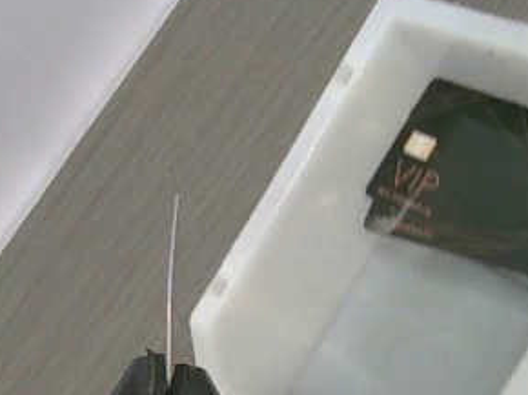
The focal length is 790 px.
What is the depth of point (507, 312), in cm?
30.4
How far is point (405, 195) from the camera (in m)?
0.30
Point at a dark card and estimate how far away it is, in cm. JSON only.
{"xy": [501, 182], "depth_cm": 28.1}
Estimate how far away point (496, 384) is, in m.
0.30
